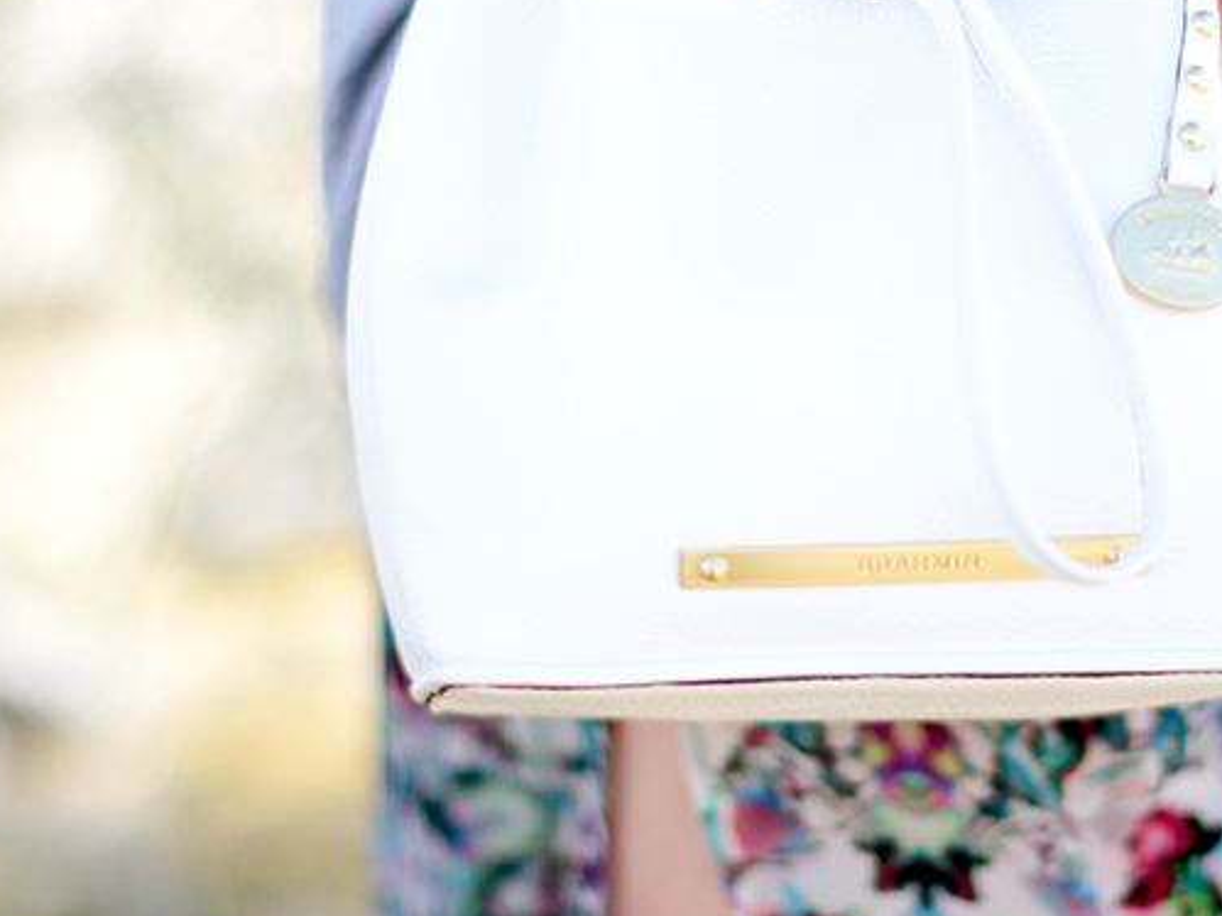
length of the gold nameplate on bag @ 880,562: 103 millimetres
